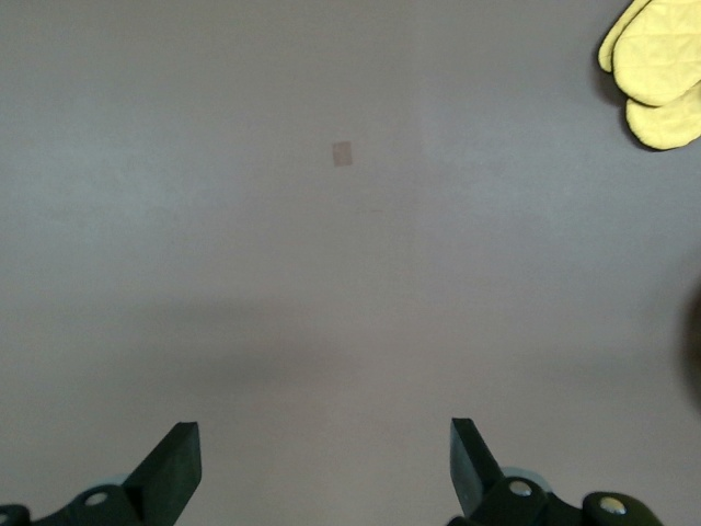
Measured from the camera, the mitt at (657, 77) is 48.6 cm away.
From the look of it, the spot at pixel (655, 385) is 55.2 cm from the camera.
The spot at pixel (655, 231) is at a depth of 53.4 cm.
The straight-line distance between the mitt at (657, 77) and the spot at pixel (622, 119) is 5.4 cm.
From the viewpoint of this photo, the spot at pixel (38, 119) is 55.6 cm away.
Seen from the camera, the spot at pixel (289, 510) lies at a depth of 59.1 cm.
Looking through the camera, the spot at pixel (371, 430) is about 57.5 cm away.
